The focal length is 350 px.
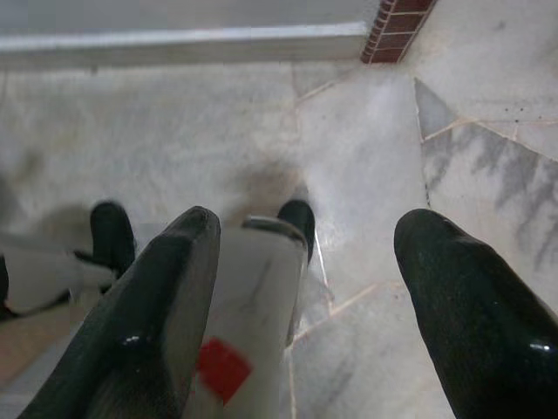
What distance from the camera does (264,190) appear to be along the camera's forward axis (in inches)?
25.10

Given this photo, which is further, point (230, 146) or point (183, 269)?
point (230, 146)

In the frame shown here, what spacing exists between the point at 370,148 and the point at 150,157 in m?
0.398

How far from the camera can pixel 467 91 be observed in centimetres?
61.7

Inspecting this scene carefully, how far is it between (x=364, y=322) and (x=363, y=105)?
1.266 feet

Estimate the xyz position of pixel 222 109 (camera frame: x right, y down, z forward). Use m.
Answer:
(-0.102, -0.172, 0.636)

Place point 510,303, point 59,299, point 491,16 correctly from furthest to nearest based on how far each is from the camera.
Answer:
point 491,16, point 59,299, point 510,303

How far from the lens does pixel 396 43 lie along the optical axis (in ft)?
1.802

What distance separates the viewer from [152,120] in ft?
2.114

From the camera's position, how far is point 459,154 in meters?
0.620

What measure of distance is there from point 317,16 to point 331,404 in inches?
25.63

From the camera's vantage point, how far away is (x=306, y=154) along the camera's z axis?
0.631m

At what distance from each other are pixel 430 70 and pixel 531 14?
194mm

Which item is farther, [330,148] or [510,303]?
[330,148]

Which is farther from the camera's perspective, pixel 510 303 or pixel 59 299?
pixel 59 299

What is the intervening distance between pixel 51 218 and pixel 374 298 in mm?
618

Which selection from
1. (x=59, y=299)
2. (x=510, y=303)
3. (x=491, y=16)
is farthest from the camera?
(x=491, y=16)

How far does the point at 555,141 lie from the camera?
612mm

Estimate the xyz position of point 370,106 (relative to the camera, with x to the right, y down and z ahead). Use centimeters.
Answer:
(16.0, -17.4, 62.2)

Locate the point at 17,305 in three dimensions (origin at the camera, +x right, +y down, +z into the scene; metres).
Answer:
(-0.257, 0.098, 0.345)

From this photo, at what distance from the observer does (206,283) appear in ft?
0.275

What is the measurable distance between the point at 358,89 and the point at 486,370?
0.616 metres

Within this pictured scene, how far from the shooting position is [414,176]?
62.3cm
